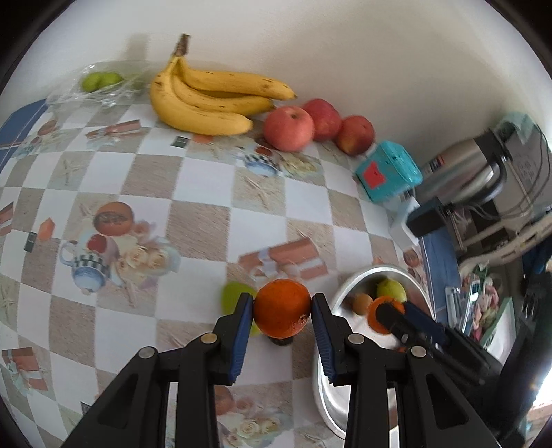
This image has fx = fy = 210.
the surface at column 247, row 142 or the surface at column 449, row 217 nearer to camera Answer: The surface at column 247, row 142
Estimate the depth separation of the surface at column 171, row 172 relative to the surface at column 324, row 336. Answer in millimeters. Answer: Roughly 130 millimeters
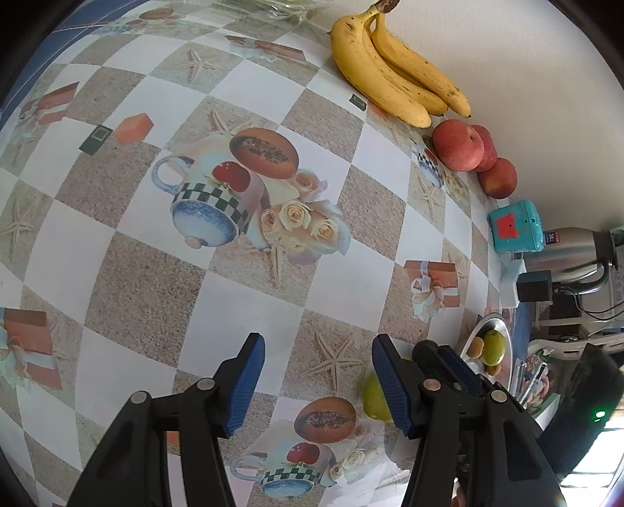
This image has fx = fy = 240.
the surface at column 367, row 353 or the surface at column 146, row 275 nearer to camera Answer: The surface at column 146, row 275
